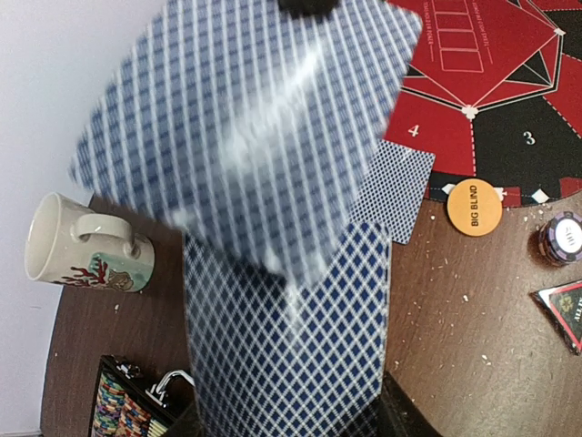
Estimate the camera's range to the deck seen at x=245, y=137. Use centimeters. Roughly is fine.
6 cm from the camera.
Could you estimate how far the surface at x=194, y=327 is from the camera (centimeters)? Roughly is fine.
The depth is 7 cm.
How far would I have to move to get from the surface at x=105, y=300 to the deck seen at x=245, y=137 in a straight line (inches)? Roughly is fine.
My estimate is 16 in.
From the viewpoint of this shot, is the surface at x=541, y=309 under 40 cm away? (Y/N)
Y.
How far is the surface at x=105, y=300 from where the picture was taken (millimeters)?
The camera is 357 mm from the surface at x=105, y=300.
